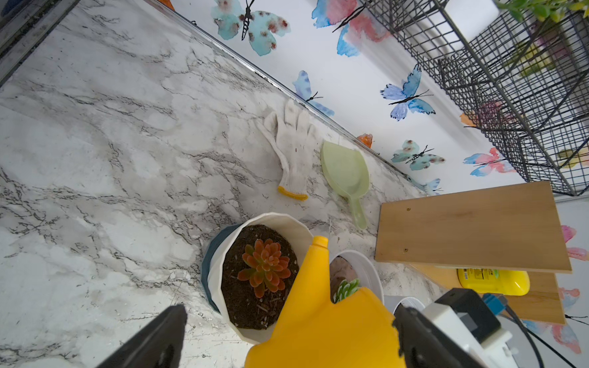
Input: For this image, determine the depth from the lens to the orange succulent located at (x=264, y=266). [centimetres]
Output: 26.4
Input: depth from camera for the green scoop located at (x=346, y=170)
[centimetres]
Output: 55.8
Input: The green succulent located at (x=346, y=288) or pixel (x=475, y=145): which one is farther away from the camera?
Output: pixel (x=475, y=145)
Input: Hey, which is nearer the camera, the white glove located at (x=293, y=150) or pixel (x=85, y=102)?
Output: pixel (x=85, y=102)
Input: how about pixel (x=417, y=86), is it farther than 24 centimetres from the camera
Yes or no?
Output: Yes
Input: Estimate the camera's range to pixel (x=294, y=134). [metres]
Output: 0.487
